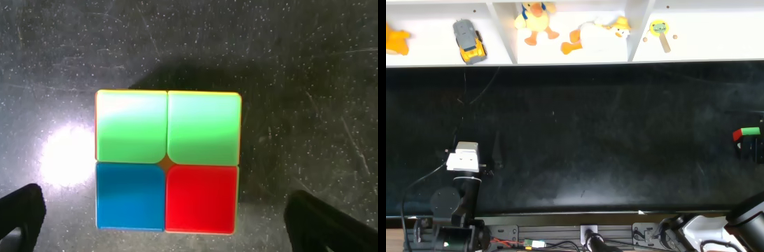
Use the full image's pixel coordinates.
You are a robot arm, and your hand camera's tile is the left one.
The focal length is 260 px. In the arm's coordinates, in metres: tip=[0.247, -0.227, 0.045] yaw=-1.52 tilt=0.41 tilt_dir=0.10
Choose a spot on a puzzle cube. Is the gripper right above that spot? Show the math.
Puzzle cube: pixel (168, 160)
Where the gripper would land: (165, 192)
Error right in the picture: about 0.001 m
Error up in the picture: about 0.015 m
Picture right, in the arm's axes = (cos(yaw), sin(yaw)) = (cos(-1.52), sin(-1.52)) = (0.051, -0.999)
Picture up, in the arm's axes = (-sin(yaw), cos(yaw)) = (0.999, 0.051)
Move = error right * picture right + error up * picture up = 0.001 * (0.051, -0.999) + 0.015 * (0.999, 0.051) = (0.015, 0.000) m
New position = tip + move = (0.247, -0.227) + (0.015, 0.000) = (0.262, -0.227) m
Distance to move = sqrt(0.015^2 + 0.000^2) = 0.015 m
Lined up (within 0.02 m)? 0.015 < 0.02, so yes
